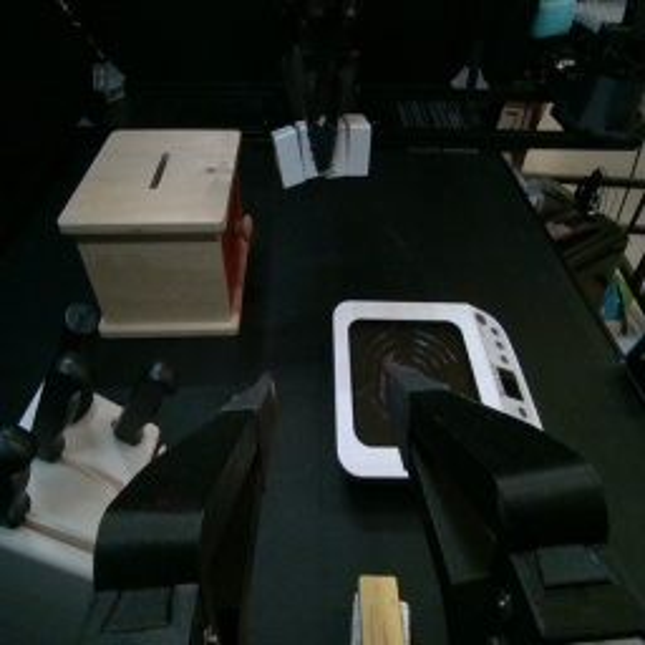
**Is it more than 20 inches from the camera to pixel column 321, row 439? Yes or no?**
no

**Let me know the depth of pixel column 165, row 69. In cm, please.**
roughly 81 centimetres

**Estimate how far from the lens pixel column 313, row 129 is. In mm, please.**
roughly 318 millimetres

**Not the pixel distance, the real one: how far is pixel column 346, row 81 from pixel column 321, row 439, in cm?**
roughly 23 centimetres

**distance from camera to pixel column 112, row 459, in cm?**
roughly 23 centimetres

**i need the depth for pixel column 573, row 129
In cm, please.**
roughly 71 centimetres

